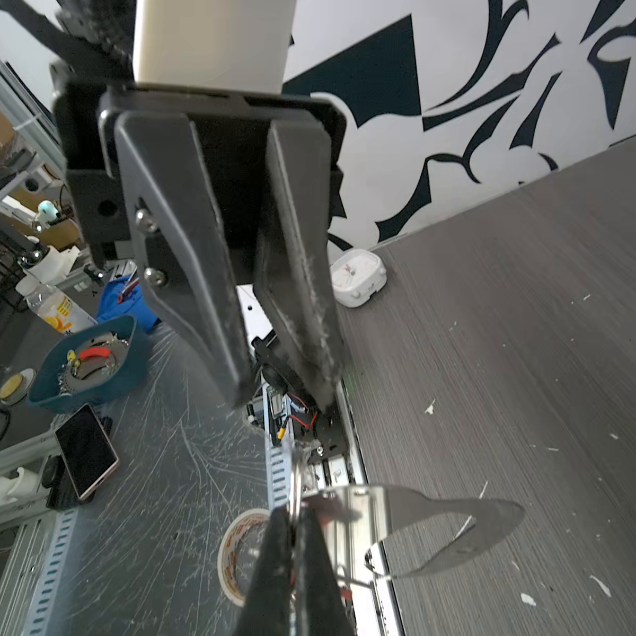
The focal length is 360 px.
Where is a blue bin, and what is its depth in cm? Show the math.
Pixel: (122, 325)
Edges: (29, 391), (149, 345)
Apparent size = sqrt((149 - 29)**2 + (391 - 345)**2) = 129 px
True size ~ 25.5 cm
Depth = focal length * true size / apparent size = 360 * 25.5 / 129 = 71.2 cm
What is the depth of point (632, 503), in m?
0.331
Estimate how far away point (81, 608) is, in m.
0.473
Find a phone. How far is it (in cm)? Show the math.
Pixel: (87, 449)
Edges: (64, 460), (110, 442)
Apparent size = sqrt((110 - 64)**2 + (460 - 442)**2) = 49 px
True size ~ 8.4 cm
Depth = focal length * true size / apparent size = 360 * 8.4 / 49 = 61.7 cm
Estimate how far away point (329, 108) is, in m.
0.139
